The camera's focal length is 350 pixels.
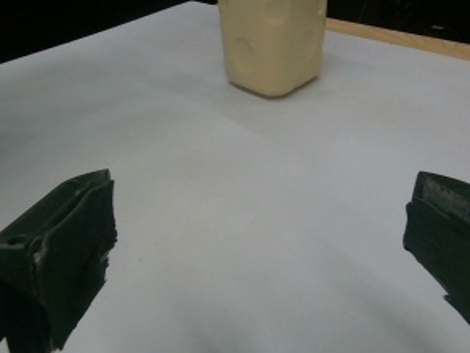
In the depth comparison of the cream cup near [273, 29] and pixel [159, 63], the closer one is the cream cup near [273, 29].
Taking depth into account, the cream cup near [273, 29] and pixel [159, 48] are 22.9 centimeters apart.
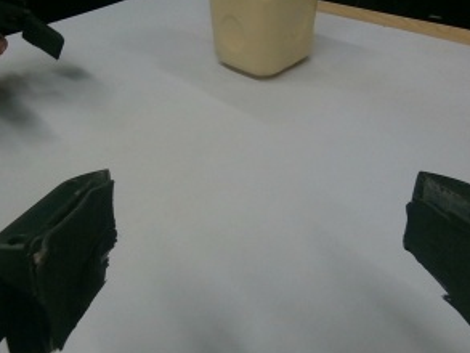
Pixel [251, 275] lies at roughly 18.4 centimeters from the camera.
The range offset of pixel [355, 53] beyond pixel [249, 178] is 12.9 centimeters.
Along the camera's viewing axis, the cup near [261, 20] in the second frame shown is 29.4 centimeters out.
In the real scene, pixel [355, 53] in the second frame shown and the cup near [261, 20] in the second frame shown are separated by 12.6 centimeters, point to point.
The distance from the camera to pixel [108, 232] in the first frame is 8.9 centimeters.
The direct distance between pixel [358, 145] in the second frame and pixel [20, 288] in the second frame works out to 23.9 centimeters.
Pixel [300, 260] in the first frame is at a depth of 20.3 centimeters.
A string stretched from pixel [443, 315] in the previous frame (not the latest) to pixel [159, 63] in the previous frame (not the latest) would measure 39.0 centimeters.
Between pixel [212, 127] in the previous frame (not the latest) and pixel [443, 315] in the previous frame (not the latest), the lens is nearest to pixel [443, 315] in the previous frame (not the latest).
